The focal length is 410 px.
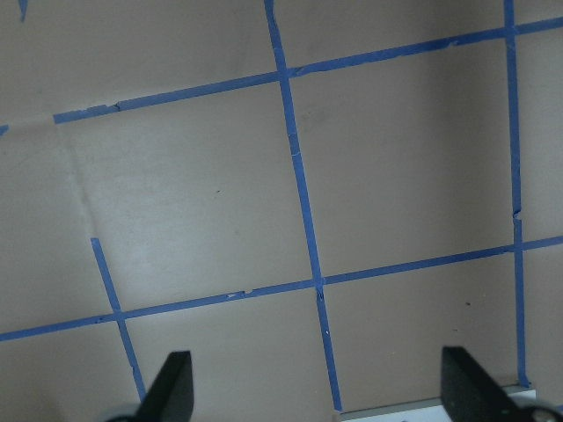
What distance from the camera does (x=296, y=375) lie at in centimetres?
52.1

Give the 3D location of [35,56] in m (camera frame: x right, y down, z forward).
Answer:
(-0.256, -0.160, 0.420)

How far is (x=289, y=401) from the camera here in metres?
0.53

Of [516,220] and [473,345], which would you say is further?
[473,345]

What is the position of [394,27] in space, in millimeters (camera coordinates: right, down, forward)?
(113, -186, 415)

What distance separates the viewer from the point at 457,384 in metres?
0.13

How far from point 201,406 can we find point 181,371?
0.46 m

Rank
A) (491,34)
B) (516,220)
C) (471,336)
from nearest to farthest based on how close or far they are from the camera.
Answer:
(491,34), (516,220), (471,336)

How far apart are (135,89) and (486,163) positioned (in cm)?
38.8

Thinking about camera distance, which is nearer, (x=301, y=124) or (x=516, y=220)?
(x=301, y=124)

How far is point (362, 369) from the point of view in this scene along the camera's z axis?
52.0 cm

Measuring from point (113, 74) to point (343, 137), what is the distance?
25.0cm

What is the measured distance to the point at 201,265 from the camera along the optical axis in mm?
482

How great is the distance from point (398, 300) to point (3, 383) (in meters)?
0.52

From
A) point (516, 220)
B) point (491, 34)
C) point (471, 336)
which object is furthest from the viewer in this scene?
point (471, 336)

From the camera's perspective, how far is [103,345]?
1.669 ft

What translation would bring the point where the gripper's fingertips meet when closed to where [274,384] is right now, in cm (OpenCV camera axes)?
(-2.4, 16.5, 36.5)

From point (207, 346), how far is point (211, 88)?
1.015ft

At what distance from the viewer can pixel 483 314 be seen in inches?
19.69

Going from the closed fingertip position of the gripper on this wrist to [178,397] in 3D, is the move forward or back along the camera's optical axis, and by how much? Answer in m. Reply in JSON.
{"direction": "back", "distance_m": 0.032}

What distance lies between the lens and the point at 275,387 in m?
0.53

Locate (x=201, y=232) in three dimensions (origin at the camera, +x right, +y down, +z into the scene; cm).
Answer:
(-9.5, 2.5, 47.1)

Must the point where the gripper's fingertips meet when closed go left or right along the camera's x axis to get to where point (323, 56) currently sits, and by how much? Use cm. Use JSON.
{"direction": "right", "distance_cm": 2.9}

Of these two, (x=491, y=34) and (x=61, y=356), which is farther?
(x=61, y=356)

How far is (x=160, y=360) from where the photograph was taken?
514mm

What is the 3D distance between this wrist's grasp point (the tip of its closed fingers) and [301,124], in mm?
318

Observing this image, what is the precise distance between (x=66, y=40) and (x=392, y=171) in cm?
36.9
